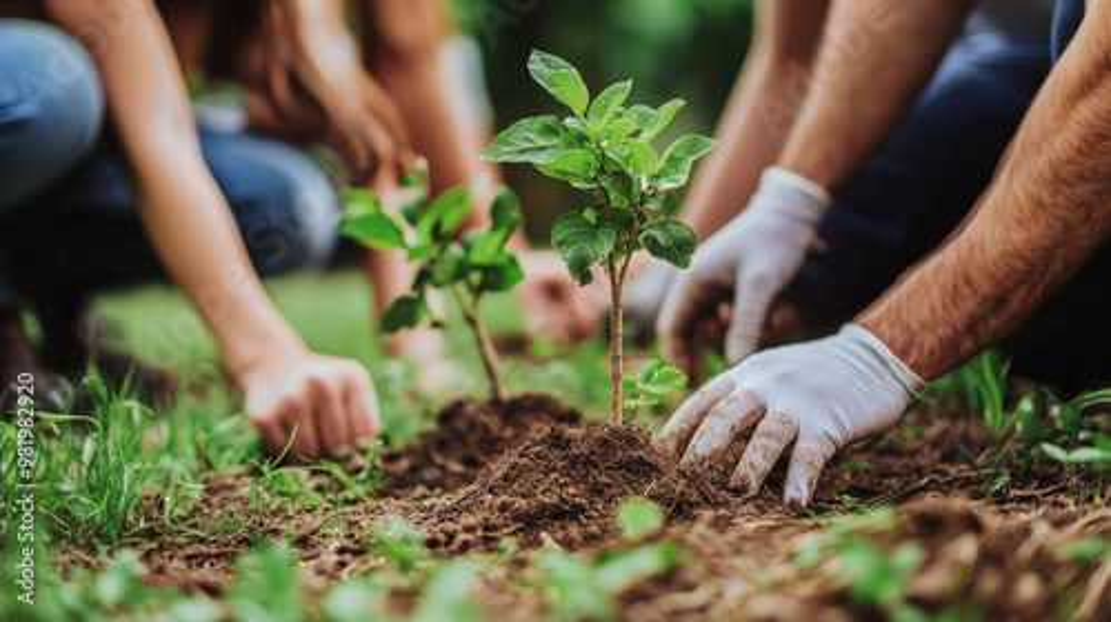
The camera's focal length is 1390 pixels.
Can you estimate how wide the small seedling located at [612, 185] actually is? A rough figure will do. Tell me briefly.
Roughly 13 cm.

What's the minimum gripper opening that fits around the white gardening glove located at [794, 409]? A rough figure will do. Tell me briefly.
10 cm or so.

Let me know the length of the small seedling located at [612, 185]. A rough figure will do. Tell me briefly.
About 21 cm, I think.

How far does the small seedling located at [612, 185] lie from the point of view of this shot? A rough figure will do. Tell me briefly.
82 cm from the camera.

